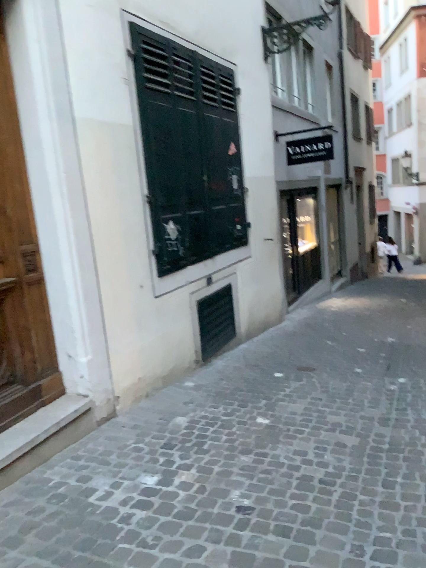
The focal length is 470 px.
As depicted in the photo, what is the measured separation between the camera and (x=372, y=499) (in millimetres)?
2291

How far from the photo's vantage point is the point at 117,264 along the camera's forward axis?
139 inches

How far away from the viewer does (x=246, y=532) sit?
2.06 m

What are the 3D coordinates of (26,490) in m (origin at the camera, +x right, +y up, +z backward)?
(-0.97, -1.12, -2.49)

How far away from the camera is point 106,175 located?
134 inches

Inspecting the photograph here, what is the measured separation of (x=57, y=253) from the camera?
3096mm

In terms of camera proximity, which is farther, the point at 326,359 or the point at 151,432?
the point at 326,359

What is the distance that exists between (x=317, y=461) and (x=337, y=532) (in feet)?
2.09

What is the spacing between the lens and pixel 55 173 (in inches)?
118

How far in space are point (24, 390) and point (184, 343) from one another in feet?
5.64

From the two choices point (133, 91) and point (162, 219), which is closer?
point (133, 91)

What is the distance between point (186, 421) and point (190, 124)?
278 centimetres

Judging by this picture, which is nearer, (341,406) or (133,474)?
(133,474)

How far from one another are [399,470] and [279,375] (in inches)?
71.3

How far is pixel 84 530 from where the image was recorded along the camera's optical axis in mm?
2146

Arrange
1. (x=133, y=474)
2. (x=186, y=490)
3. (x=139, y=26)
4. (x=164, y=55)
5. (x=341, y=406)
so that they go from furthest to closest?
1. (x=164, y=55)
2. (x=139, y=26)
3. (x=341, y=406)
4. (x=133, y=474)
5. (x=186, y=490)

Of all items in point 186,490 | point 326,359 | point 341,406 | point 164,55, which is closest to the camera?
point 186,490

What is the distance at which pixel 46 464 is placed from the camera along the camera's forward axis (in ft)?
9.02

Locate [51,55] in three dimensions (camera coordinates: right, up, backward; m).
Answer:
(-0.99, 1.37, -2.93)

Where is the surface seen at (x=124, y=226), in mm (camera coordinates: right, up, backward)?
(-664, 389, -3590)

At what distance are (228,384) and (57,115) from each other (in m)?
2.51

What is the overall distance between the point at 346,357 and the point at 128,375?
231 cm

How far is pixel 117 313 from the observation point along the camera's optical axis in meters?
3.51
